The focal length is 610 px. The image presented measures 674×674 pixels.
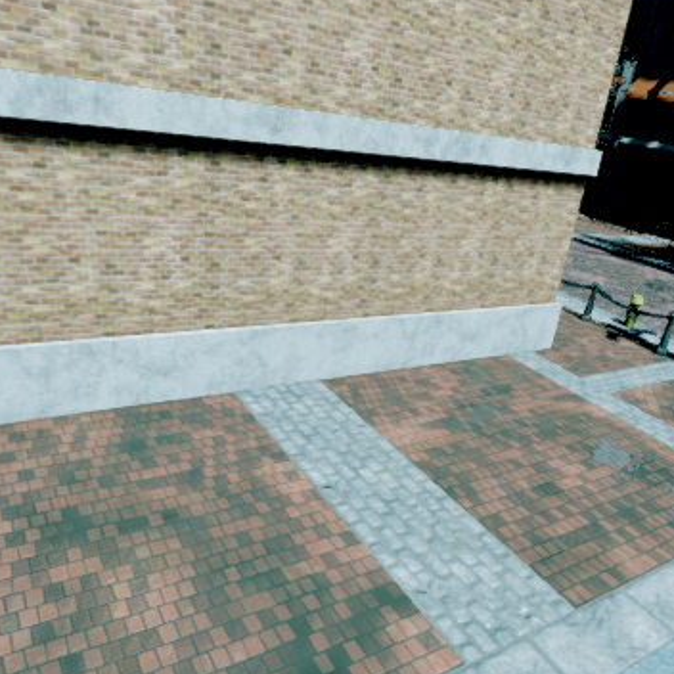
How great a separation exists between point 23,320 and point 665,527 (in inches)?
288

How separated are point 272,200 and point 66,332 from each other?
9.23 feet

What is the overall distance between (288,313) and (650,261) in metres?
17.0

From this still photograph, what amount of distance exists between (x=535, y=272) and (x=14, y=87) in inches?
305

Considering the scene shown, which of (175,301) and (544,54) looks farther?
(544,54)

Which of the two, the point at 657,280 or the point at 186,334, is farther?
the point at 657,280

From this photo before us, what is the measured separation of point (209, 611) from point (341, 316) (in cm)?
496

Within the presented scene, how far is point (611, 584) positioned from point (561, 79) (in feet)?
24.3

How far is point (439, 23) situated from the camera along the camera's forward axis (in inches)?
319

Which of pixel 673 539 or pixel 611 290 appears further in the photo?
pixel 611 290

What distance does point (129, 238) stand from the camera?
7.26 m

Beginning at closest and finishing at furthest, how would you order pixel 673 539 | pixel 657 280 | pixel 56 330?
pixel 673 539, pixel 56 330, pixel 657 280

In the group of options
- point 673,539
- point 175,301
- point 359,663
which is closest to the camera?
point 359,663

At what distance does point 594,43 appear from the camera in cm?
937

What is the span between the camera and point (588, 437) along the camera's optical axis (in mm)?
8059

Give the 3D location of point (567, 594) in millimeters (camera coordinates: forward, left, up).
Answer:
(5142, -2107, -2357)

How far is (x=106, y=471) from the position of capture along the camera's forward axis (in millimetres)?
6462

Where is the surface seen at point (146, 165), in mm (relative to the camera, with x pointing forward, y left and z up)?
(7088, 1965, 1762)

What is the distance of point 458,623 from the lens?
4737mm

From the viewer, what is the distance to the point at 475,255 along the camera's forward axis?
32.0 ft

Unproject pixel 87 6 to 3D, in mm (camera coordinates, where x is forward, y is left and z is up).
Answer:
(6400, 2243, 2989)

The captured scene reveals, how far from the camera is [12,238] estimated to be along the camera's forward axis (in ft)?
22.1

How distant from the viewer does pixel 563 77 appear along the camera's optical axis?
30.6 feet
